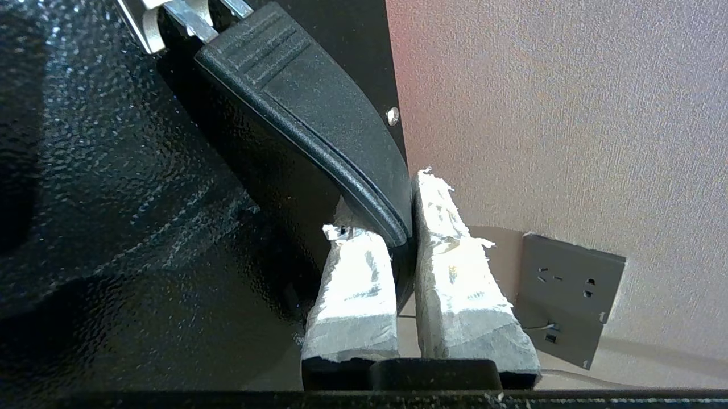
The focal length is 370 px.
How far away from the viewer does the spot at pixel column 501, row 45 sit, in mm?
297

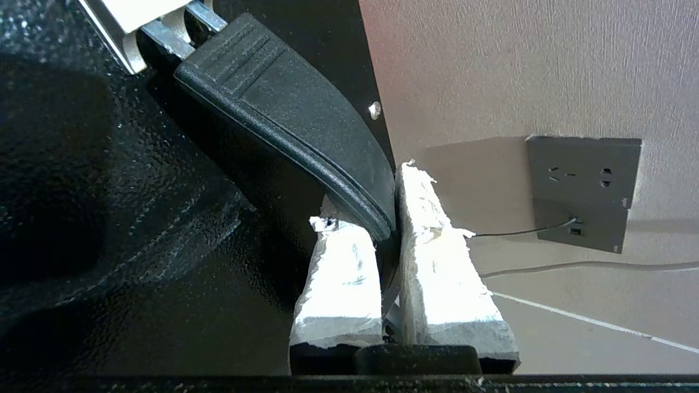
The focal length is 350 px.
How far away from the viewer does the spot at pixel column 544, row 62 sit, in mm?
283

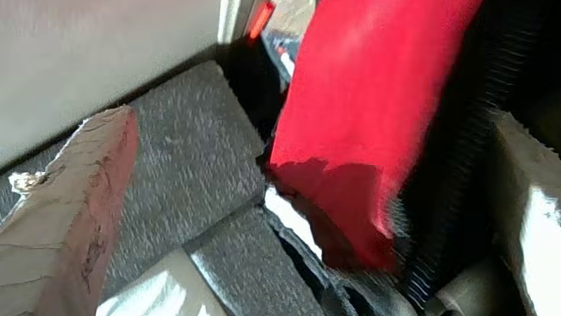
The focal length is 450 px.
How far away from the viewer does the spot at pixel column 246, row 284 sit, in mm?
807

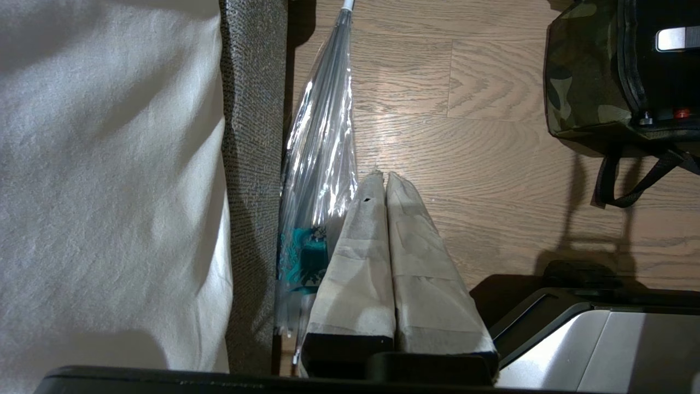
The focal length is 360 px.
How far away from the viewer does the spot at pixel column 558, row 195 sit, in mm?
607

